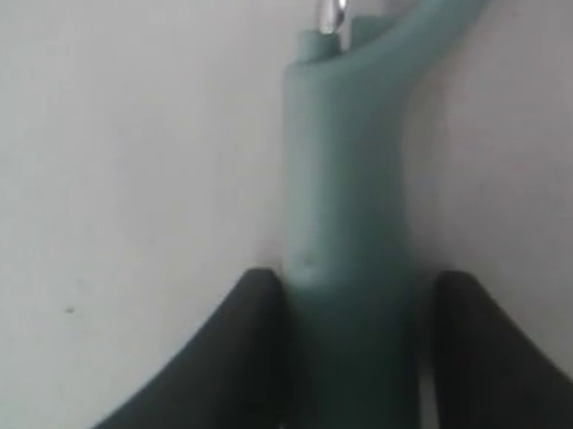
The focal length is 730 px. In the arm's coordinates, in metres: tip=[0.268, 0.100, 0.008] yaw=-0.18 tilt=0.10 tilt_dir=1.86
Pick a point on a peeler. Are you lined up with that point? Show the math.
Peeler: pixel (345, 180)
Spot straight below the gripper: (351, 327)
Offset right in the picture ≈ -0.001 m
Offset up in the picture ≈ 0.028 m
Picture right, in the arm's axes = (cos(yaw), sin(yaw)) = (cos(-0.18), sin(-0.18)) = (0.984, -0.179)
Picture up, in the arm's axes = (-sin(yaw), cos(yaw)) = (0.179, 0.984)
Move = offset right * picture right + offset up * picture up = -0.001 * (0.984, -0.179) + 0.028 * (0.179, 0.984) = (0.004, 0.028) m
New position = tip + move = (0.268, 0.100) + (0.004, 0.028) = (0.272, 0.128) m
Length of the move = sqrt(0.004^2 + 0.028^2) = 0.028 m
Lined up (within 0.02 m)? 0.028 >= 0.02, so no
